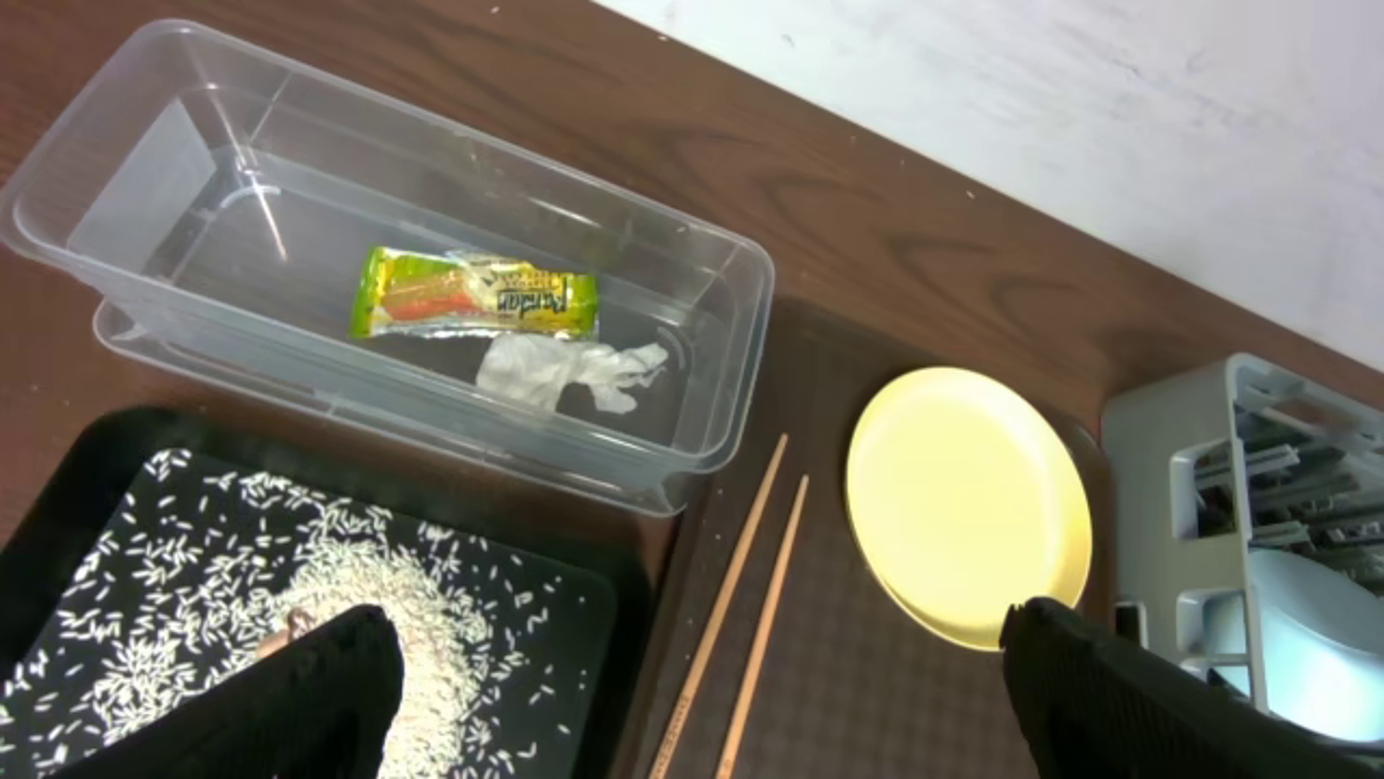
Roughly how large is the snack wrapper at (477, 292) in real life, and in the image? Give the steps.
Actual span ≈ 13.1 cm
Edges: (360, 292), (596, 294)
Span in the image = √((596 − 360)² + (294 − 292)²) = 236 px
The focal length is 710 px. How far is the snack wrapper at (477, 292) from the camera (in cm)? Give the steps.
Distance = focal length × actual span ÷ span in the image = 710 × 13.1 ÷ 236 = 39.4 cm
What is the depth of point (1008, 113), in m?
0.537
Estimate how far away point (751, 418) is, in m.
0.452
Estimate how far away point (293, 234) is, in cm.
40.6
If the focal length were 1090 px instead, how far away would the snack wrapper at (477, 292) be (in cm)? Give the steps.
Distance = focal length × actual span ÷ span in the image = 1090 × 13.1 ÷ 236 = 60.5 cm
